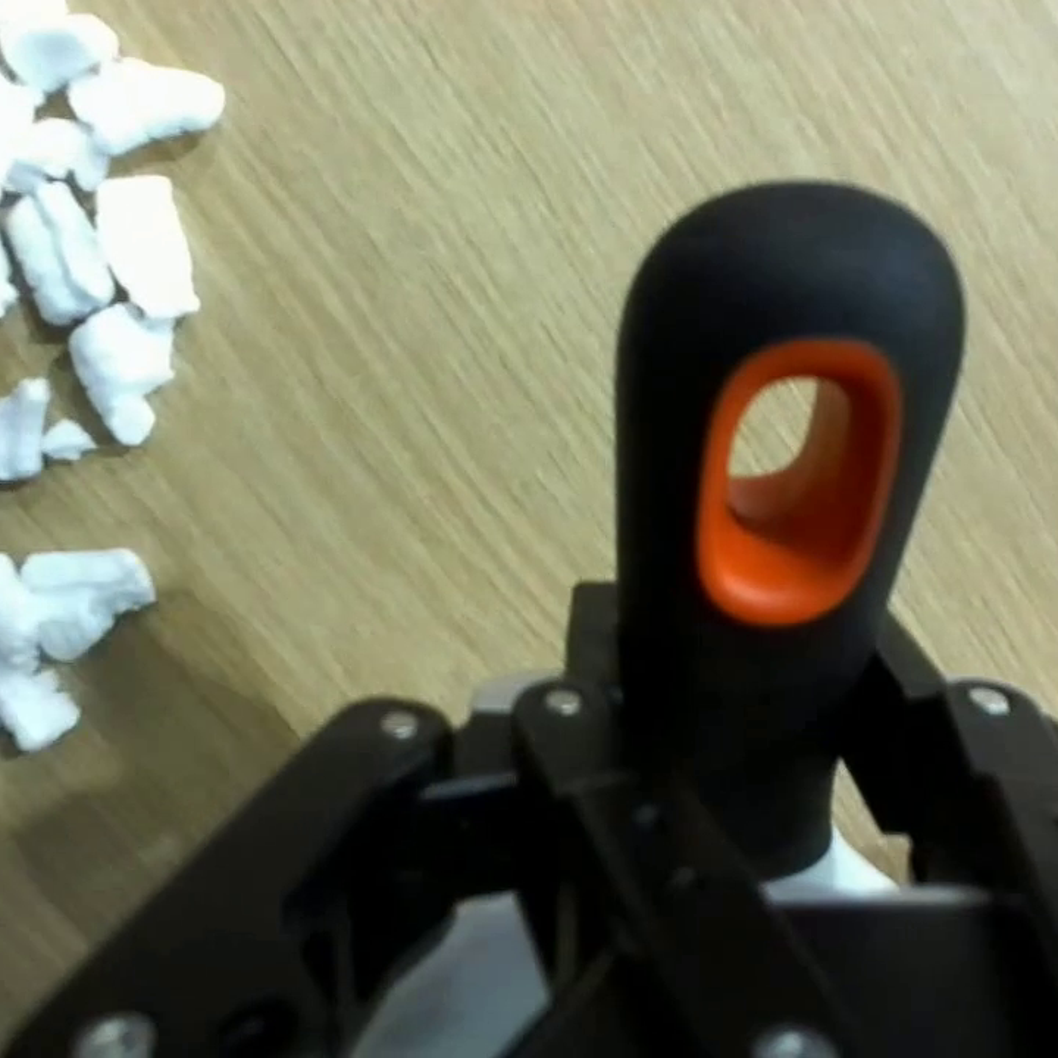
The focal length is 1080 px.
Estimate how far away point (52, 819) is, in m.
0.312
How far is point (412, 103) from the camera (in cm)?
25.2
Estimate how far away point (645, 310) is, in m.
0.104
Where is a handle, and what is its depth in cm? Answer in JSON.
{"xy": [795, 284], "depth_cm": 9.6}
